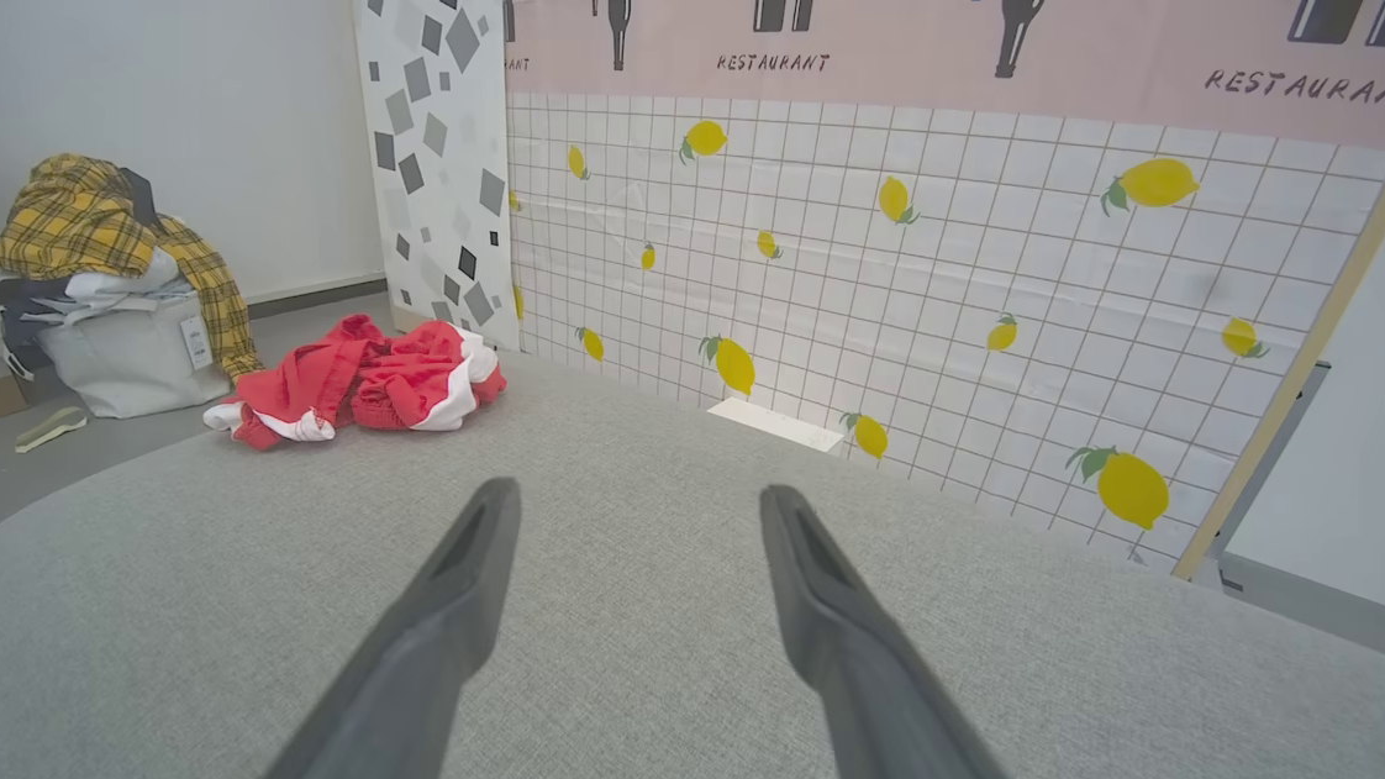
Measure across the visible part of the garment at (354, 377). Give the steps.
Real span ≈ 19.1 cm
Opposite edges: (238, 389), (496, 363)
Span in pixels = √((496 - 238)² + (389 - 363)²) = 259 px
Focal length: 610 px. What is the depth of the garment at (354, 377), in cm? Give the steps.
Distance from the camera = focal length · real span / span in pixels = 610 · 19.1 / 259 = 45.0 cm
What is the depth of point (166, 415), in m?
1.308
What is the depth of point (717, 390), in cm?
110.5
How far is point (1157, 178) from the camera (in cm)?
63.7
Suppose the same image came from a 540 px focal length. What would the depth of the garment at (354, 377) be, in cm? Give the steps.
Distance from the camera = focal length · real span / span in pixels = 540 · 19.1 / 259 = 39.8 cm
